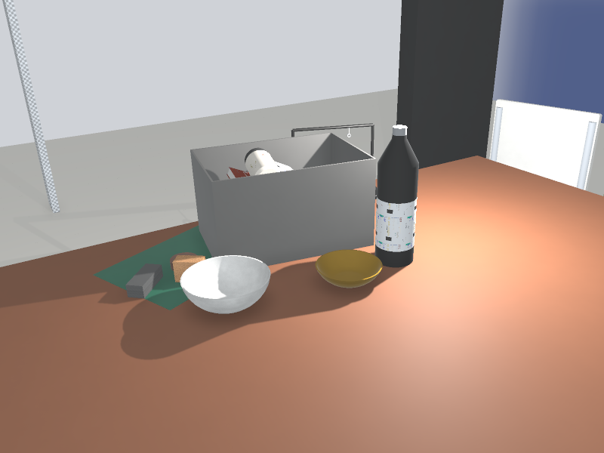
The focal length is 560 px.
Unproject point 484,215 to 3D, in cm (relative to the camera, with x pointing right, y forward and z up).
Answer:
(49.3, 150.6, 3.0)

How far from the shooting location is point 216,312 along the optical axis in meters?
1.068

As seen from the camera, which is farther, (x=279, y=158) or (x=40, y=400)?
(x=279, y=158)

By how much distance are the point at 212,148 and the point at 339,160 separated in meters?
0.331

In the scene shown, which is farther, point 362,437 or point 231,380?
point 231,380

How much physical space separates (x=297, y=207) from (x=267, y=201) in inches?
2.89

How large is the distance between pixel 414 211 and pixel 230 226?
0.404m

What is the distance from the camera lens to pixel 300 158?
148.5cm

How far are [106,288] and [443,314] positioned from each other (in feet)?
2.327

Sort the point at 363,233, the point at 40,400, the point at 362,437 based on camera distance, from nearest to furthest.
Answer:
the point at 362,437 < the point at 40,400 < the point at 363,233

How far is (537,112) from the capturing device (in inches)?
87.24

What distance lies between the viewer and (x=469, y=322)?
1.050 m

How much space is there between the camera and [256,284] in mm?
1161

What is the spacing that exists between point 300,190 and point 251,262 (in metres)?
0.193

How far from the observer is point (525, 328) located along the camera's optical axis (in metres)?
1.027

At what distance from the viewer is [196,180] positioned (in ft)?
4.459

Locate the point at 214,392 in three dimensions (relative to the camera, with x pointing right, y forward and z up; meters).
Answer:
(-0.140, 0.893, -0.266)

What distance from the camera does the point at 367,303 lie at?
44.17 inches

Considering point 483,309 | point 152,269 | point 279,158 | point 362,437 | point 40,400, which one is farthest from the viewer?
point 279,158

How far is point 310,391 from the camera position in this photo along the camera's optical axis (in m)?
0.888

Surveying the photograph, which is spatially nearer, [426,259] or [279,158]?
[426,259]

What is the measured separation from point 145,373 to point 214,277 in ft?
0.958

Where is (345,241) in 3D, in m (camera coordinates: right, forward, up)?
(0.103, 1.326, -0.035)
